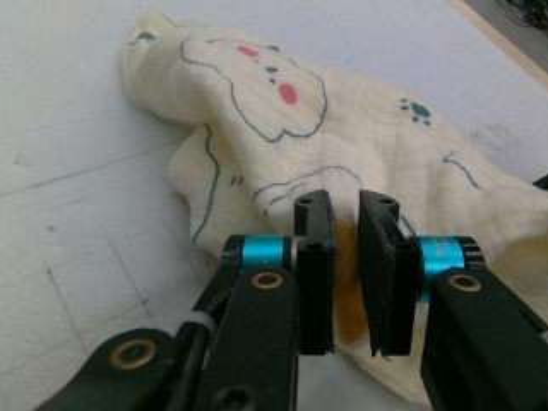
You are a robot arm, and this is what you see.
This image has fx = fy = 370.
> So how far away from us is the cloth at (x=286, y=127) in this picture? Use m. Reply in plain English.
The distance from the camera to the cloth at (x=286, y=127) is 0.146 meters.
> How far away from the viewer does the spot at pixel (x=446, y=250) sit? Use m. Reply in plain English.
The depth of the spot at pixel (x=446, y=250) is 0.077 meters.
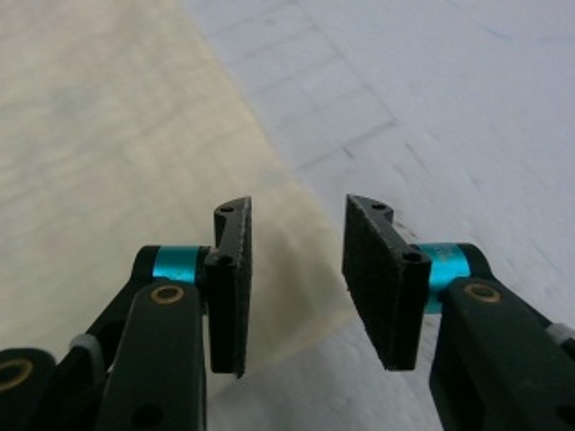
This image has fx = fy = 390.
> So how far away from us is the towel at (x=40, y=153) in this picture? Use m. Reply in plain English.
The distance from the camera to the towel at (x=40, y=153) is 0.147 meters.
> How far away from the viewer does the spot at pixel (x=354, y=352) sit? Use m. Reply in plain English.
The depth of the spot at pixel (x=354, y=352) is 0.119 meters.
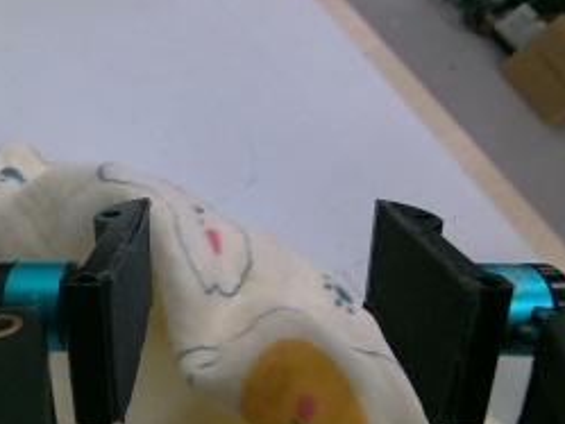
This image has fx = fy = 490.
> So how far away from us is the spot at pixel (x=457, y=41) in this picture? Use m. Reply in plain English.
The distance from the camera to the spot at pixel (x=457, y=41) is 2.648 meters.
> How far away from the viewer does the spot at pixel (x=305, y=100) sit? Use m. Reply in plain English.
The depth of the spot at pixel (x=305, y=100) is 0.338 meters.
